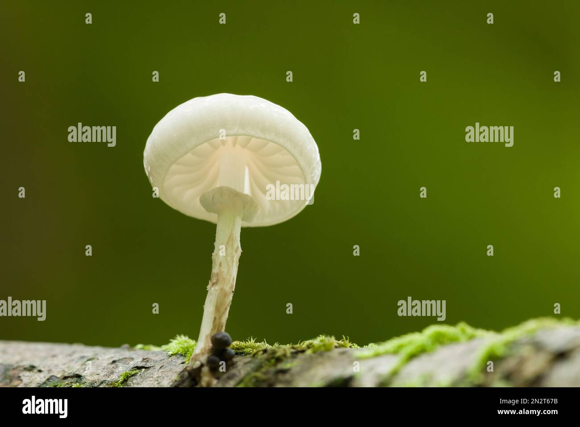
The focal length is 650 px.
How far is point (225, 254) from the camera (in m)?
0.14
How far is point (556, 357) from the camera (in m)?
0.09
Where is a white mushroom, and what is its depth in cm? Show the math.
Location: (229, 177)
Opposite edges: (206, 353), (239, 96)
Apparent size = √((239 − 206)² + (353 − 96)²) = 259 px
Actual size ≈ 5.8 cm
Distance = focal length × actual size ÷ apparent size = 650 × 5.8 ÷ 259 = 14.6 cm
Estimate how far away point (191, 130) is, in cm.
13.3
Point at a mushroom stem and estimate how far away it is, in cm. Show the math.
Location: (224, 243)
Opposite edges: (208, 353), (234, 147)
Apparent size = √((234 − 208)² + (353 − 147)²) = 208 px
Actual size ≈ 4.6 cm
Distance = focal length × actual size ÷ apparent size = 650 × 4.6 ÷ 208 = 14.4 cm
